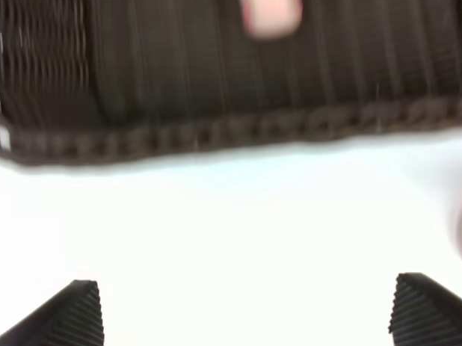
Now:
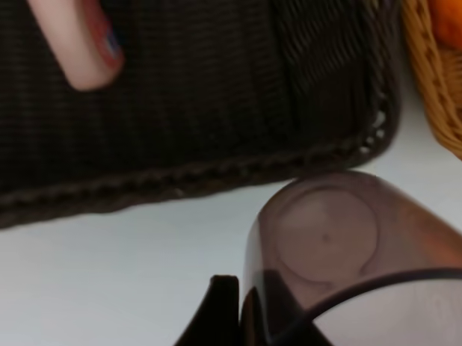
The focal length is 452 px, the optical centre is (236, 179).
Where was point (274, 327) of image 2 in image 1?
on the gripper
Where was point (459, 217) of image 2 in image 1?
out of view
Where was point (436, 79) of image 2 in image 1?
out of view
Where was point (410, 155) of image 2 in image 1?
out of view
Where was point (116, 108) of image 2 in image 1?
[261, 60]
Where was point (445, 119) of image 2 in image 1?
out of view
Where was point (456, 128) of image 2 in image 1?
out of view
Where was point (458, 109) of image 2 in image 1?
out of view
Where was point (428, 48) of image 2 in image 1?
out of view
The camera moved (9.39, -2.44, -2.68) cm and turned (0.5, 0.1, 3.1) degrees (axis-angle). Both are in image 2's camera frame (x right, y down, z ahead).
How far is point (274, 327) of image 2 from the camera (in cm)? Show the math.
In image 1: it moves with the camera, so can't triangulate
Depth ≈ 9.4 cm
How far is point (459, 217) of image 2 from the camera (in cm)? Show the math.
In image 1: out of view, so can't triangulate
Depth ≈ 31.6 cm
